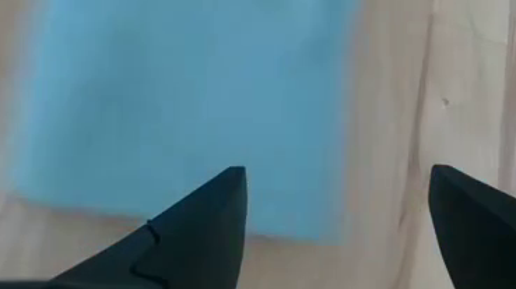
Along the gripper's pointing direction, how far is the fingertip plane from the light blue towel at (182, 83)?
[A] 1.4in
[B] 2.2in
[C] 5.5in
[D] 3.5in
[B]
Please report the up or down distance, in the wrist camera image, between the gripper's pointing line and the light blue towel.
up 0.4in
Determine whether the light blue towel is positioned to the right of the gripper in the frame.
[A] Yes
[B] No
[B]
